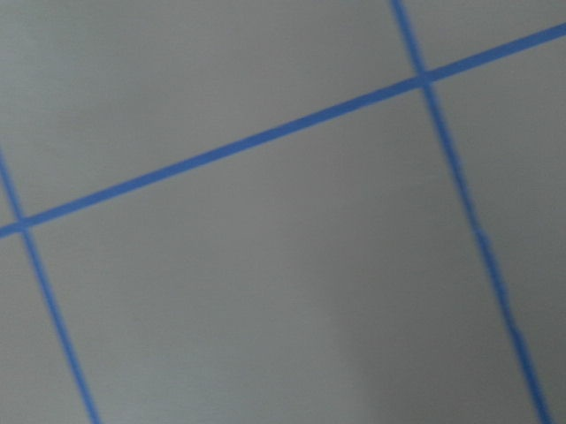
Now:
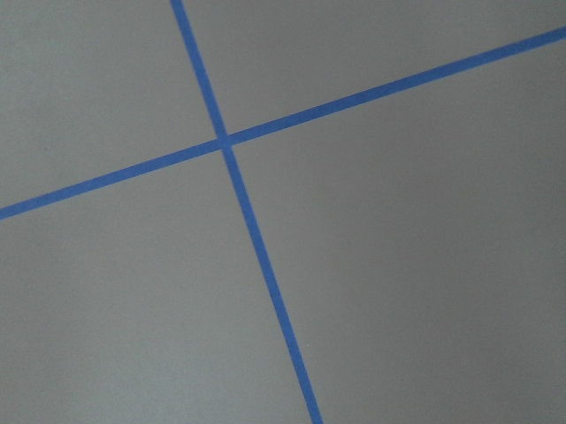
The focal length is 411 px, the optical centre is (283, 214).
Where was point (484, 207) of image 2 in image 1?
[238, 290]
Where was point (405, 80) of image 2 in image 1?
[156, 174]
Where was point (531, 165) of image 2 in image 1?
[279, 250]
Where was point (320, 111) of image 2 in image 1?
[83, 205]
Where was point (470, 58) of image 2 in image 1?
[215, 151]
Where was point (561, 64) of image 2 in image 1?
[300, 152]
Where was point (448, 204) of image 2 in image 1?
[205, 288]
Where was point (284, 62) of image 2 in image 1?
[49, 161]
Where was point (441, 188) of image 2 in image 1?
[197, 273]
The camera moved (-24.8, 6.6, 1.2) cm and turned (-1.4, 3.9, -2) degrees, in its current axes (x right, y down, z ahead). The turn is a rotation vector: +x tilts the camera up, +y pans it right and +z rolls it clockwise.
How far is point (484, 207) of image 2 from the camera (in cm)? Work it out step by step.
In image 1: (238, 290)
Lens distortion: small
Corrected for the turn = (238, 290) rotated by (1.4, -3.9, 2) degrees = (207, 278)
Shift in x = 207 − 484 = -277 px
Pixels from centre = 207 − 283 = -76 px
Depth = (focal length × move right − pixels from centre × move ahead) / shift = (411 × (-24.8) − (-76) × 1.2) / (-277) = (-10192.8 − (-91.2)) / (-277) = -10101.6 / (-277) = 36.5 cm
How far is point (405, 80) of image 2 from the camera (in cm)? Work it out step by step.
In image 1: (156, 174)
Lens distortion: small
Corrected for the turn = (156, 174) rotated by (1.4, -3.9, 2) degrees = (126, 158)
Shift in x = 126 − 405 = -279 px
Pixels from centre = 126 − 283 = -157 px
Depth = (focal length × move right − pixels from centre × move ahead) / shift = (411 × (-24.8) − (-157) × 1.2) / (-279) = (-10192.8 − (-188.4)) / (-279) = -10004.4 / (-279) = 35.9 cm
